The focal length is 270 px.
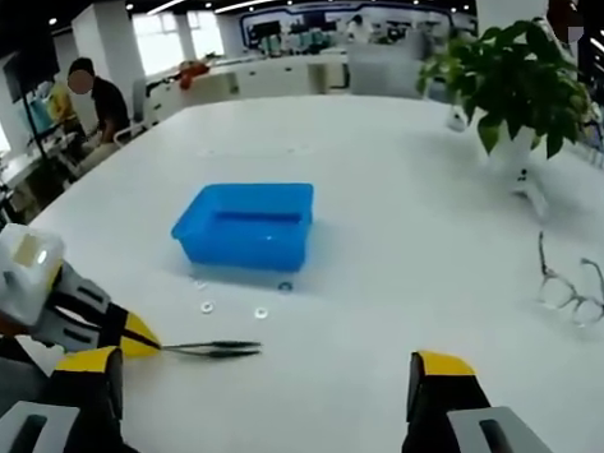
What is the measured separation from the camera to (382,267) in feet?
1.038

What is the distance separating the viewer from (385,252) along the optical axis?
13.17 inches

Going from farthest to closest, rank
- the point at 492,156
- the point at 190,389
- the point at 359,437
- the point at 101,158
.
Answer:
the point at 101,158 → the point at 492,156 → the point at 190,389 → the point at 359,437

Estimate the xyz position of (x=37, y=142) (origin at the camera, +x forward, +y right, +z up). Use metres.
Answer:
(1.024, -1.652, 0.545)

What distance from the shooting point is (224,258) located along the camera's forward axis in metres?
0.325

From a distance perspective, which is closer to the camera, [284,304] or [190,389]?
[190,389]

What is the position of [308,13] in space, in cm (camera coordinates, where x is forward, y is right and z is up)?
(441.2, 31.8, 449.2)

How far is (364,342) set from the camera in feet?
0.798

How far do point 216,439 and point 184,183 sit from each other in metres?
0.480

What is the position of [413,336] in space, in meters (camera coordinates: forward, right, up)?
(0.242, 0.115, -0.110)

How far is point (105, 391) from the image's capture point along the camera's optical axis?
0.188ft

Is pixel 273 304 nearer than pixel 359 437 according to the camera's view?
No

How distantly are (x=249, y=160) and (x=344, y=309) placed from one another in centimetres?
40.5

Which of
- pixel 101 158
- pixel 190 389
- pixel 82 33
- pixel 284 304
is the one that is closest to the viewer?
pixel 190 389

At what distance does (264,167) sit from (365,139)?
0.260m

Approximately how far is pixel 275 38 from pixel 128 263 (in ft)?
18.748

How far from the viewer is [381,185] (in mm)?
455

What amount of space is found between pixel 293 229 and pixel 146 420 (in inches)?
11.86

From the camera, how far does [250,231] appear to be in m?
0.379

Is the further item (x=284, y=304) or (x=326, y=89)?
(x=326, y=89)

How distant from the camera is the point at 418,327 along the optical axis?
0.249 meters

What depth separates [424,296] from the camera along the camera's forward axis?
0.277 metres

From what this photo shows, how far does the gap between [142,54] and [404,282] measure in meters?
5.841
